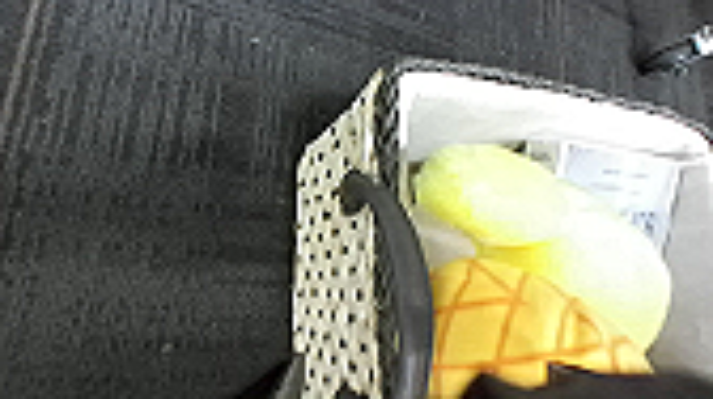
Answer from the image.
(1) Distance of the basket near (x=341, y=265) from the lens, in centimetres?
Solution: 25.7 cm
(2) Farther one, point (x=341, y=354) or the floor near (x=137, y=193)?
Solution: the floor near (x=137, y=193)
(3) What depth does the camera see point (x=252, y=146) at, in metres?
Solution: 0.358 m
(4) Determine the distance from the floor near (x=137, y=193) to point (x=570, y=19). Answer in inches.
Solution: 27.2 in
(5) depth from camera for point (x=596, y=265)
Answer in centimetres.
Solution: 20.2 cm
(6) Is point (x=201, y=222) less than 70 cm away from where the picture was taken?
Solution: yep
